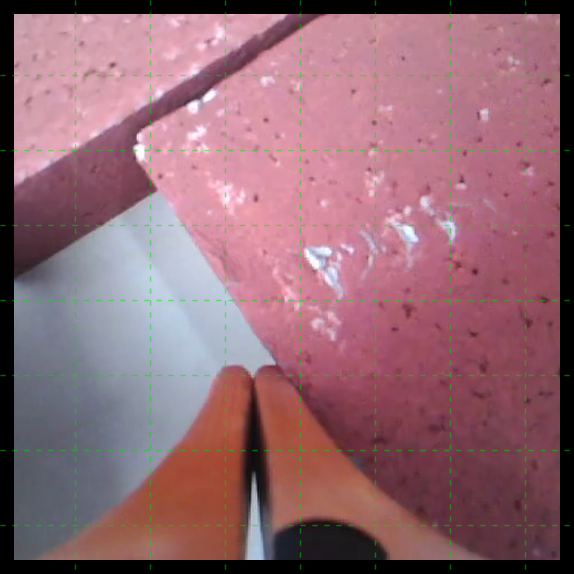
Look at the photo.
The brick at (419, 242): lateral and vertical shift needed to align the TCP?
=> 1.3 inches right, then 1.4 inches up
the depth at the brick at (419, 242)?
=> 4.4 inches
